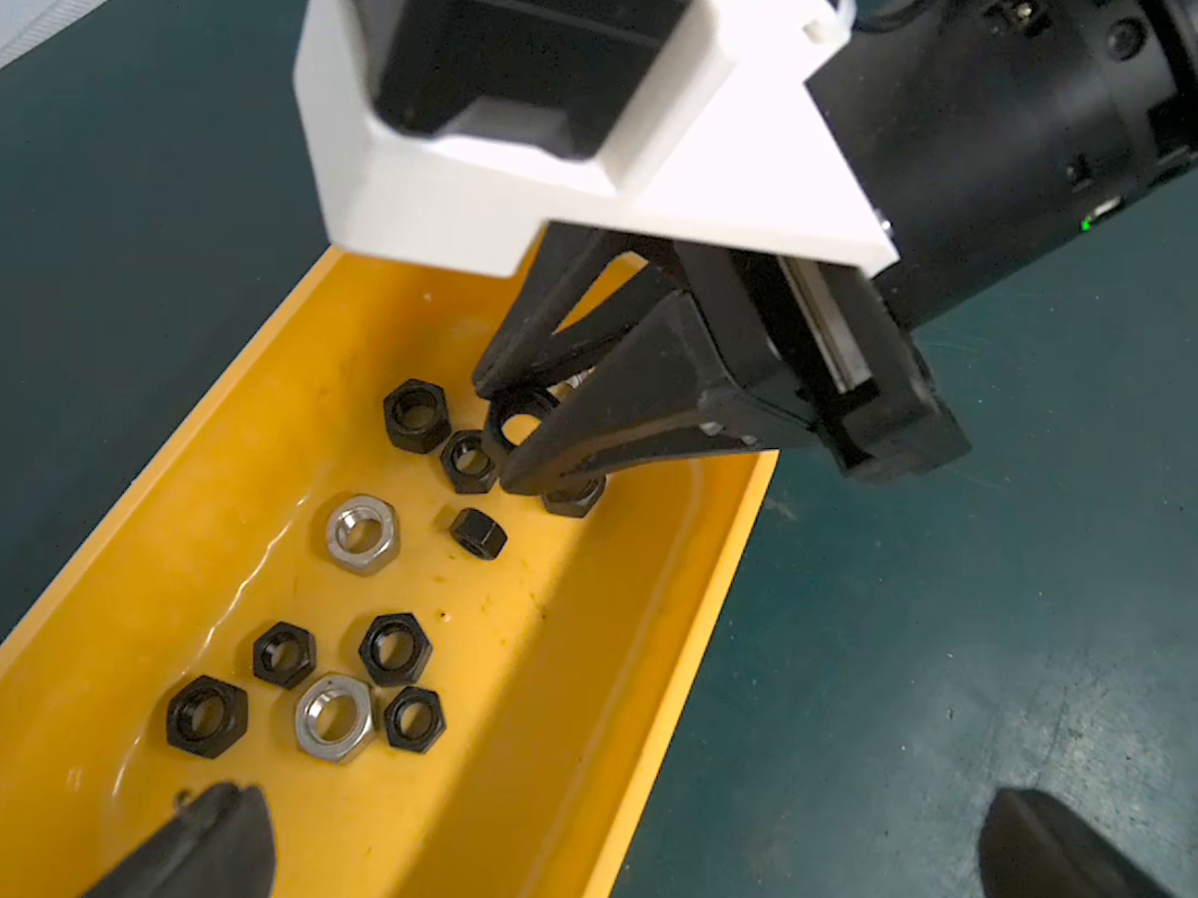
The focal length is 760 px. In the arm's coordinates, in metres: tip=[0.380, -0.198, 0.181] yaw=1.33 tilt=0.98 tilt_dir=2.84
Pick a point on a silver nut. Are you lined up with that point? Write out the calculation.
Silver nut: at (363, 525)
Where the gripper would land if lowered straight down: (585, 840)
Offset right in the picture ≈ -0.081 m
Offset up in the picture ≈ 0.096 m
Picture right, in the arm's axes = (cos(yaw), sin(yaw)) = (cos(1.33), sin(1.33)) = (0.238, 0.971)
Picture up, in the arm's axes = (-sin(yaw), cos(yaw)) = (-0.971, 0.238)
Move = offset right × picture right + offset up × picture up = -0.081 × (0.238, 0.971) + 0.096 × (-0.971, 0.238) = (-0.112, -0.056) m
Goal = tip + move = (0.380, -0.198) + (-0.112, -0.056) = (0.268, -0.254) m
Distance to move = √((-0.112)² + (-0.056)²) = 0.125 m
Lined up (within 0.02 m)? 0.125 ≥ 0.02, so no
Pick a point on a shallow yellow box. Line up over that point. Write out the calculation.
Shallow yellow box: at (447, 854)
Where the gripper would land if lowered straight down: (585, 840)
Offset right in the picture ≈ -0.041 m
Offset up in the picture ≈ -0.003 m
Picture right, in the arm's axes = (cos(yaw), sin(yaw)) = (cos(1.33), sin(1.33)) = (0.238, 0.971)
Picture up, in the arm's axes = (-sin(yaw), cos(yaw)) = (-0.971, 0.238)
Move = offset right × picture right + offset up × picture up = -0.041 × (0.238, 0.971) + (-0.003) × (-0.971, 0.238) = (-0.007, -0.041) m
Goal = tip + move = (0.380, -0.198) + (-0.007, -0.041) = (0.373, -0.239) m
Distance to move = √((-0.007)² + (-0.041)²) = 0.042 m
Lined up to begin with (within 0.02 m)? 0.042 ≥ 0.02, so no
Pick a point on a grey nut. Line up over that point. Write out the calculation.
Grey nut: at (394, 646)
Where the gripper would land if lowered straight down: (585, 840)
Offset right in the picture ≈ -0.064 m
Offset up in the picture ≈ 0.056 m
Picture right, in the arm's axes = (cos(yaw), sin(yaw)) = (cos(1.33), sin(1.33)) = (0.238, 0.971)
Picture up, in the arm's axes = (-sin(yaw), cos(yaw)) = (-0.971, 0.238)
Move = offset right × picture right + offset up × picture up = -0.064 × (0.238, 0.971) + 0.056 × (-0.971, 0.238) = (-0.070, -0.049) m
Goal = tip + move = (0.380, -0.198) + (-0.070, -0.049) = (0.310, -0.247) m
Distance to move = √((-0.070)² + (-0.049)²) = 0.085 m
Lined up to begin with (within 0.02 m)? 0.085 ≥ 0.02, so no
